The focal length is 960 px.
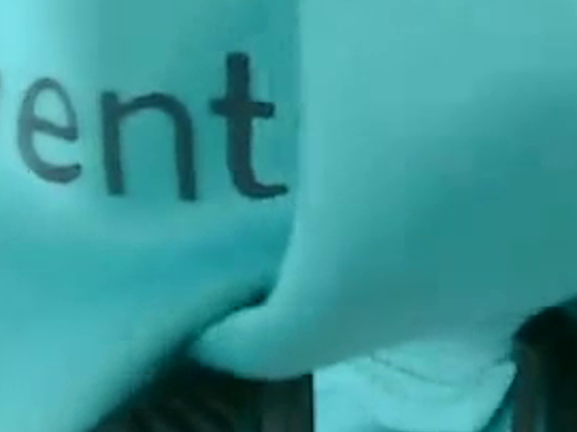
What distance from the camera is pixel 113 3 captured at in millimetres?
119

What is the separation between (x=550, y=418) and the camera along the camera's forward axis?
0.10 meters

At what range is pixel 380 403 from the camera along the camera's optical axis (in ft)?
0.45

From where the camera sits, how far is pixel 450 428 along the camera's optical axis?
13.7 cm

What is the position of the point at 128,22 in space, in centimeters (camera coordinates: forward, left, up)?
(12.0, 2.0, 2.4)

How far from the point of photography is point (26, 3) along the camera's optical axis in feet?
0.40

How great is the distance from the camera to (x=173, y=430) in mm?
108

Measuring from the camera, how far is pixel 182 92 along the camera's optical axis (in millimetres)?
122

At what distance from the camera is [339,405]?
0.457ft

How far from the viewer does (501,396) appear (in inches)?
5.14
